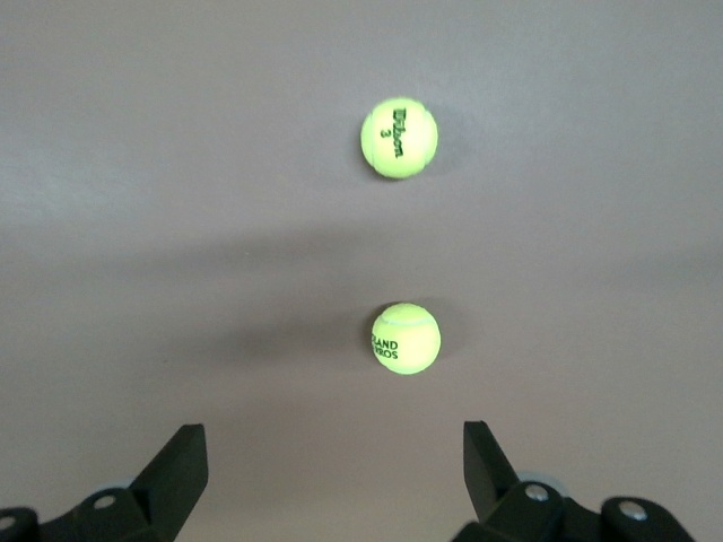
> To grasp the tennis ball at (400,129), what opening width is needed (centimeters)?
6.4 centimetres.
